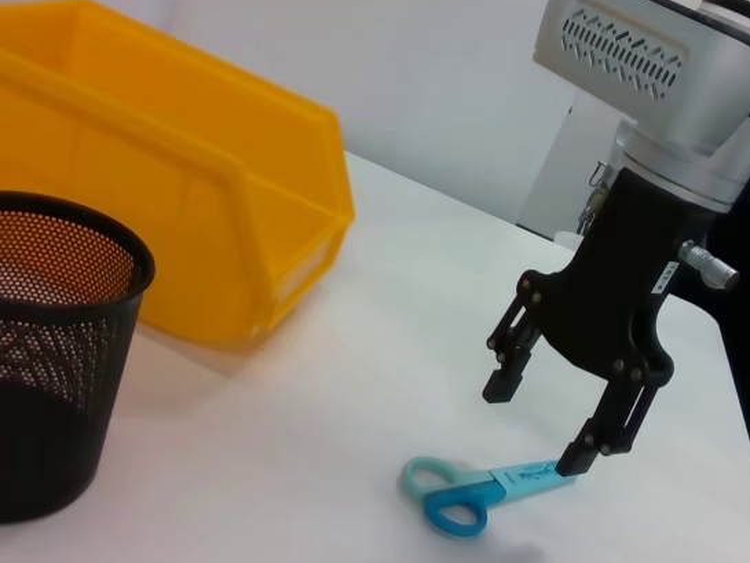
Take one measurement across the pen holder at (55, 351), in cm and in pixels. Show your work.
True span ≈ 12.0 cm
Edges: (77, 204), (77, 497)
Span in the image = 497 − 204 = 293 px
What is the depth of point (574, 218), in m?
2.652
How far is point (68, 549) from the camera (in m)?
0.327
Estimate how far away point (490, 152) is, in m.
0.859
